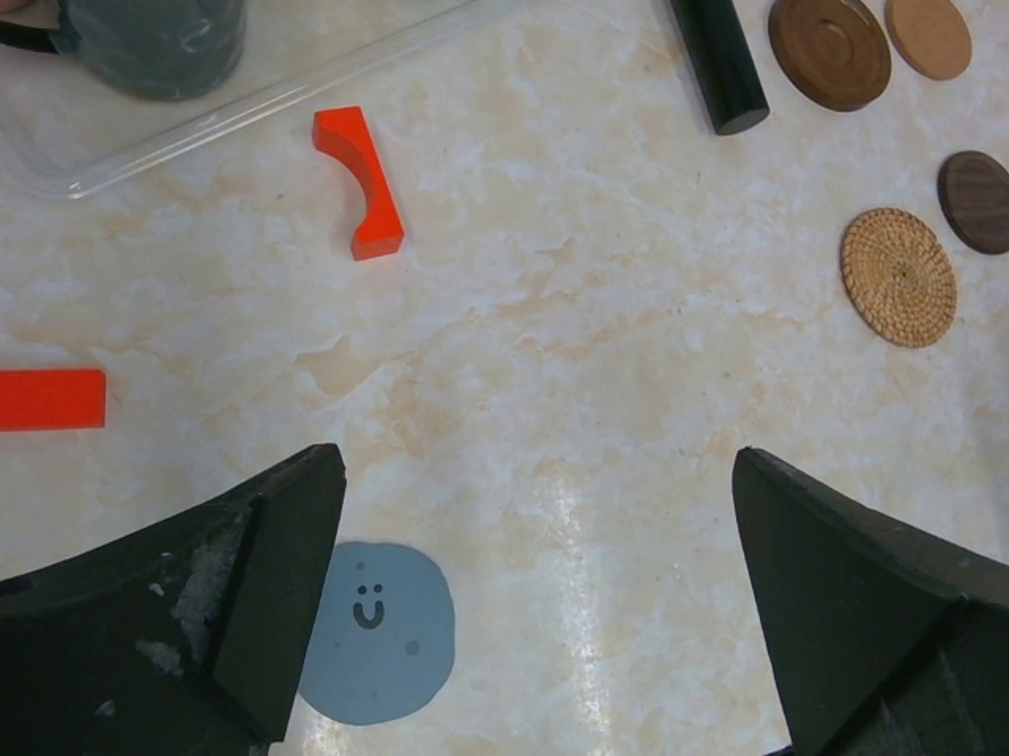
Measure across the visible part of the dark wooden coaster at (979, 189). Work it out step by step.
True size ≈ 8.7 cm
Edge pixels: (958, 155), (1006, 250)
Apparent size = √((1006 − 958)² + (250 − 155)²) = 106 px
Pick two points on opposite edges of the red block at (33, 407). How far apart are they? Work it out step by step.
True size ≈ 2.5 cm
Edge pixels: (33, 371), (34, 429)
Apparent size = √((34 − 33)² + (429 − 371)²) = 58 px
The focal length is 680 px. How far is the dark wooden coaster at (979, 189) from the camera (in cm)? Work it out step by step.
Distance = focal length × true size ÷ apparent size = 680 × 8.7 ÷ 106 = 55.8 cm
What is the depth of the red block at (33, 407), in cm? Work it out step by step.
Distance = focal length × true size ÷ apparent size = 680 × 2.5 ÷ 58 = 29.3 cm
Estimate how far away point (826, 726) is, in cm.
10.0
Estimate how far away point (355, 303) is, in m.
0.36
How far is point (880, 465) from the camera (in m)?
0.46
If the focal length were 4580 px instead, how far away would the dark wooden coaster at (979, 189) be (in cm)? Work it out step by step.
Distance = focal length × true size ÷ apparent size = 4580 × 8.7 ÷ 106 = 375.9 cm
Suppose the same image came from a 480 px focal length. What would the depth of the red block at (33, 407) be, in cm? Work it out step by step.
Distance = focal length × true size ÷ apparent size = 480 × 2.5 ÷ 58 = 20.7 cm
